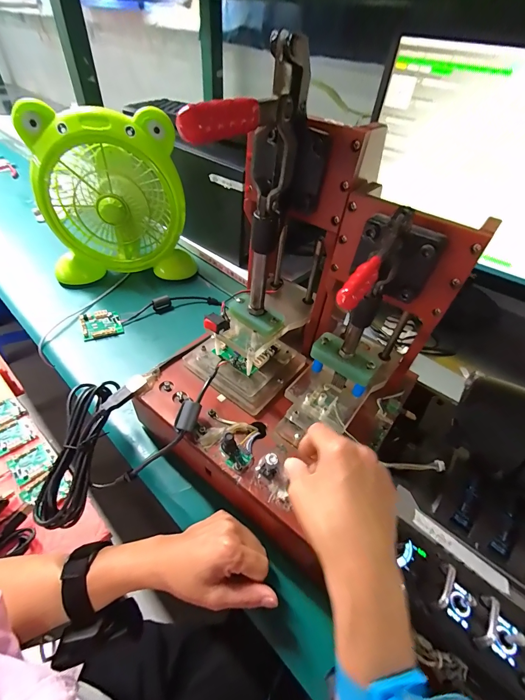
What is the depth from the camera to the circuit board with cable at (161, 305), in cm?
54.1
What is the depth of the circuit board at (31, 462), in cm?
51.3
